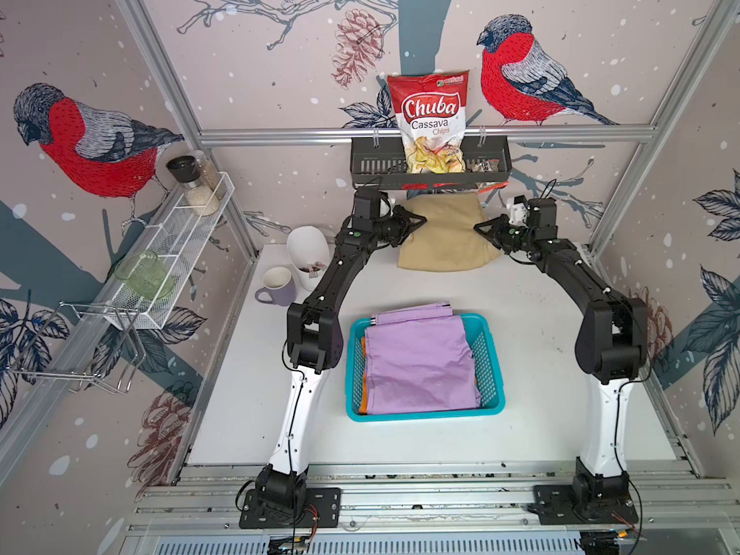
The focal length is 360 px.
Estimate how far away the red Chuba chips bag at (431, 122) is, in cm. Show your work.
Physical span ≈ 15.6 cm
Edges: (398, 122), (464, 122)
Span in pixels = 464 − 398 = 66 px
Depth = focal length × physical span / span in pixels = 360 × 15.6 / 66 = 85.1 cm
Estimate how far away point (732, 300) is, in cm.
75.4
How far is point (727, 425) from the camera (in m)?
0.773
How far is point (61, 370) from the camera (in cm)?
55.9
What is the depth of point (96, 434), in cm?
66.7
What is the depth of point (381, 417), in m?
0.777
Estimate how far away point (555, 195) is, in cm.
115.8
